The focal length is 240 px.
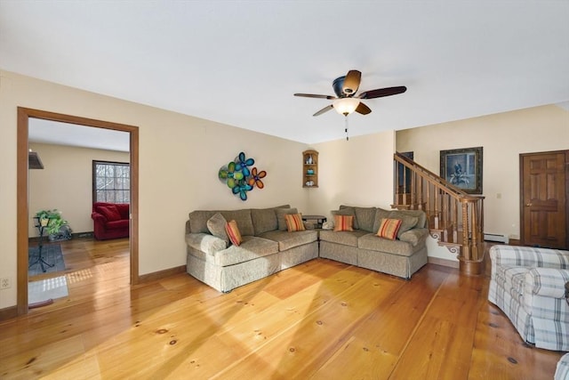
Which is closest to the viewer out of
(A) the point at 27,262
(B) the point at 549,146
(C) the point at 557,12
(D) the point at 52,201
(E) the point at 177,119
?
(C) the point at 557,12

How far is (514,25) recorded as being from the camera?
169 centimetres

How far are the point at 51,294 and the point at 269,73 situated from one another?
375 centimetres

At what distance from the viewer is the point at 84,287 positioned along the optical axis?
318cm

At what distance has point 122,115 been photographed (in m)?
3.12

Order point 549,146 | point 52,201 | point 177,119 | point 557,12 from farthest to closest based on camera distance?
point 52,201 > point 549,146 > point 177,119 > point 557,12

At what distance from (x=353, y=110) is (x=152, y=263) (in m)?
3.34

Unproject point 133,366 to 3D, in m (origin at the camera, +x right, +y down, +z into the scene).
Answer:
(-1.12, 1.31, 1.76)

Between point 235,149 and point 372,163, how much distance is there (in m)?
2.81

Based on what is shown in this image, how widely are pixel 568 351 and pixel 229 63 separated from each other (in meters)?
3.68

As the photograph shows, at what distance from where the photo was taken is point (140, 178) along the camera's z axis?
3.25 metres

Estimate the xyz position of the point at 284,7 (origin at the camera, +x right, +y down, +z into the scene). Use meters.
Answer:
(0.00, -1.18, 1.53)

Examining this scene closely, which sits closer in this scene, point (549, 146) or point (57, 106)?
point (57, 106)

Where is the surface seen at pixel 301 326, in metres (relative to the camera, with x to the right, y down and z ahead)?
(0.17, 1.31, 2.28)

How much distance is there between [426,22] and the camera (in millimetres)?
1665

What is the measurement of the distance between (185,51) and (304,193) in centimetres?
438

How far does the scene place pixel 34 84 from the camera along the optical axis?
2.55 meters

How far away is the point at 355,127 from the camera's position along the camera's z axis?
14.7 feet

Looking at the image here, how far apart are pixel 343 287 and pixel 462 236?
2352mm

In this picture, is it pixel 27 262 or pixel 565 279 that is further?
pixel 27 262

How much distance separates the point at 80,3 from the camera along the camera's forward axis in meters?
1.50

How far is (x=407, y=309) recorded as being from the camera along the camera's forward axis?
8.49ft
